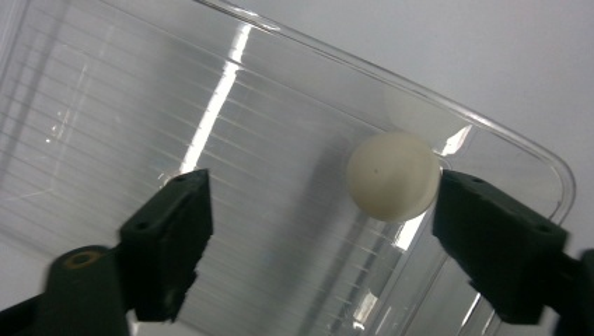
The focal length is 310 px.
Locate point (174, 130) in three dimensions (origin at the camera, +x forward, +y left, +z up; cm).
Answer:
(17.3, 7.0, 2.1)

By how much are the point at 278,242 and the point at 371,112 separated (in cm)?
9.0

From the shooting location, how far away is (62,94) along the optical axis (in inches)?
7.01

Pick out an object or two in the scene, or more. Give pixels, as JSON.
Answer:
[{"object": "clear plastic bin", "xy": [126, 126]}, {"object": "white ball", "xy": [394, 177]}]

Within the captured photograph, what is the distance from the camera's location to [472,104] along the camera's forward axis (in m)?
0.161

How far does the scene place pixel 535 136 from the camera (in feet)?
0.522

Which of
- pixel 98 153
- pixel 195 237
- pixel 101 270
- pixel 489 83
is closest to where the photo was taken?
pixel 101 270

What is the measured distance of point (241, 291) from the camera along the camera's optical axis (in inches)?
7.07

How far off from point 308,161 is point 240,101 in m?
0.051

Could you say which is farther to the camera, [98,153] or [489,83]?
[98,153]

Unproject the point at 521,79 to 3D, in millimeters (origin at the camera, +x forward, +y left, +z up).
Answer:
(158, -117, 47)

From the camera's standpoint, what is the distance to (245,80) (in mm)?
168

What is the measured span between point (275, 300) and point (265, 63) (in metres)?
0.136

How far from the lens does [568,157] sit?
6.25 inches

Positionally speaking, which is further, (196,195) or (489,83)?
(489,83)

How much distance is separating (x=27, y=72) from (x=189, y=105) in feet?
0.334

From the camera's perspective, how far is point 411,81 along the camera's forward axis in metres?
0.163

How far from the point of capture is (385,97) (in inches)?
6.47
